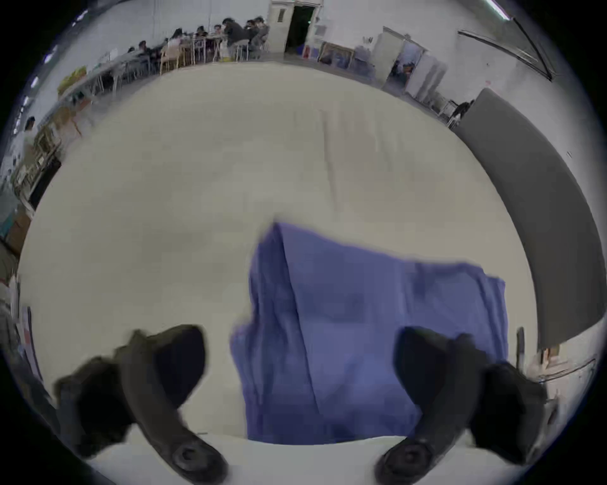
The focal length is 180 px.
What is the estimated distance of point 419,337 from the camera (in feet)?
0.302
